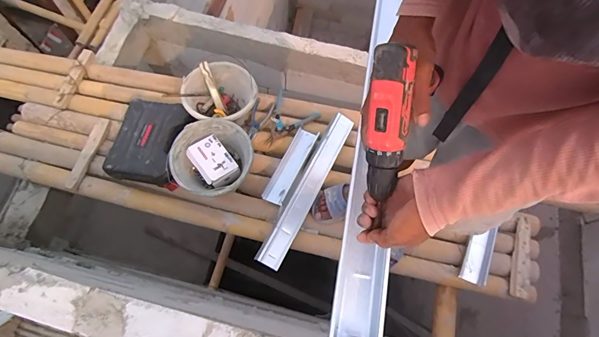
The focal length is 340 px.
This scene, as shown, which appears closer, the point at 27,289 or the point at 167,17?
the point at 27,289

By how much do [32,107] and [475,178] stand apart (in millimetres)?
1502

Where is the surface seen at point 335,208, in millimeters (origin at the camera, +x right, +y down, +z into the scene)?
(117, 132, 1125)

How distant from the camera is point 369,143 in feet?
1.328

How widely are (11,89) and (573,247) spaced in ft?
7.420

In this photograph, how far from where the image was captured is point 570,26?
22.8 centimetres

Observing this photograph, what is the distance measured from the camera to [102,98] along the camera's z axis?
51.27 inches

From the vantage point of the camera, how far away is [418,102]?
41.9 centimetres

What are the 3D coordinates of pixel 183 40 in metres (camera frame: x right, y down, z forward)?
(-0.546, -0.604, 1.618)

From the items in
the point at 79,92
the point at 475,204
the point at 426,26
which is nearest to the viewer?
the point at 475,204

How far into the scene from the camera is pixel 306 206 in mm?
1124

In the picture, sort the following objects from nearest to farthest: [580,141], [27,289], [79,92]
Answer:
1. [580,141]
2. [27,289]
3. [79,92]

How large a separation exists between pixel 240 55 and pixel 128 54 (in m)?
0.489

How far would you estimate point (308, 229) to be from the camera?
3.746 ft

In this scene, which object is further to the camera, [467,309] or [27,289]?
[467,309]

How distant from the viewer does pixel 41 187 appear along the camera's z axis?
4.071 feet

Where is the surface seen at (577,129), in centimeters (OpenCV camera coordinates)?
(25.4, -3.6, 31.4)

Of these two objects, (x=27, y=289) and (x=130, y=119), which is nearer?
(x=27, y=289)

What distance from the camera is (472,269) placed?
108.9cm

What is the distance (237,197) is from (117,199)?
40.2 cm

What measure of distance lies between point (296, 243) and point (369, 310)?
626 mm

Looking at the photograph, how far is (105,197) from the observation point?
1183 mm

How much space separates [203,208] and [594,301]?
1366 millimetres
